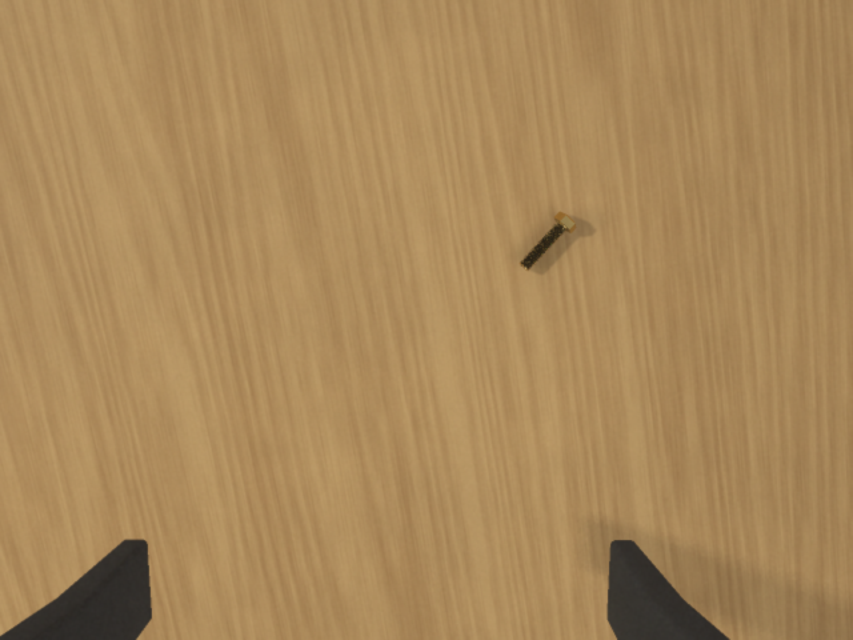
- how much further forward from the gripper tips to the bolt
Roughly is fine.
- 10 cm
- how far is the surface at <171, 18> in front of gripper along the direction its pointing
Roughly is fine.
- 10 cm
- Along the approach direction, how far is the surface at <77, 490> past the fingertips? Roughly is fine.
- 10 cm
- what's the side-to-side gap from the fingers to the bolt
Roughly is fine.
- 6 cm to the right
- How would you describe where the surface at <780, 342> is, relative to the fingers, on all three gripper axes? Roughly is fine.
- 15 cm to the right; 4 cm up; 11 cm forward
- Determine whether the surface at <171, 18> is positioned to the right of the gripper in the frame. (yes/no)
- no
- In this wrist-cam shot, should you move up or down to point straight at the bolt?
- up
